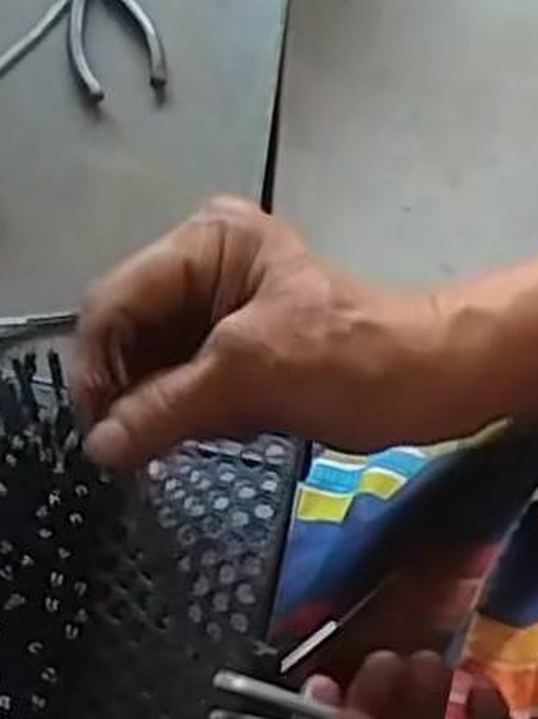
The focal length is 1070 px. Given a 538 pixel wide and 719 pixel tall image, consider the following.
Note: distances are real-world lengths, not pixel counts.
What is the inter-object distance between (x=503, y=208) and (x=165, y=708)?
2.961ft

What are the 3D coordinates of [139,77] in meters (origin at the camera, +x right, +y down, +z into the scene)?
(-0.072, -0.156, 0.604)

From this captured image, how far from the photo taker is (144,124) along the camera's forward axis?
1.945ft

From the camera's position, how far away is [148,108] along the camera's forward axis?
597mm

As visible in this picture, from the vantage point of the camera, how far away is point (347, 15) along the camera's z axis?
1248mm

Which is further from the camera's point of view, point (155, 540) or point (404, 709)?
point (155, 540)

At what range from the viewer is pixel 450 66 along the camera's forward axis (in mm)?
1231

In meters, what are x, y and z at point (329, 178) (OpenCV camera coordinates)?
(0.064, -0.196, 1.190)

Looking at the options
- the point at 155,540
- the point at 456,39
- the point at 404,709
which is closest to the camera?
the point at 404,709

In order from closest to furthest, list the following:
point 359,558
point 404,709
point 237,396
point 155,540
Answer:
1. point 237,396
2. point 404,709
3. point 155,540
4. point 359,558

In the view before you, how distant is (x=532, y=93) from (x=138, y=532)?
961mm

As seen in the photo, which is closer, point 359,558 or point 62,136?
point 359,558

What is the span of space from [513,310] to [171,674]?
0.18 meters

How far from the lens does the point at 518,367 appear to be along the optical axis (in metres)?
0.33

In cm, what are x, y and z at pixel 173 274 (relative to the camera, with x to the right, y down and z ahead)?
(-2.9, -2.5, 32.2)

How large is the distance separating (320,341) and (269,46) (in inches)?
13.82

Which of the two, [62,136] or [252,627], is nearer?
[252,627]

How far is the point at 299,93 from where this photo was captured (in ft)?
3.96

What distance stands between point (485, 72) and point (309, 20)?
0.671 ft

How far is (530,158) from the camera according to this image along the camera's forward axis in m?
1.21

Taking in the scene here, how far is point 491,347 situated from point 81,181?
319 mm

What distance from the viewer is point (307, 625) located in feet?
1.53

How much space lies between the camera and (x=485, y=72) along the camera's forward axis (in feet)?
4.05
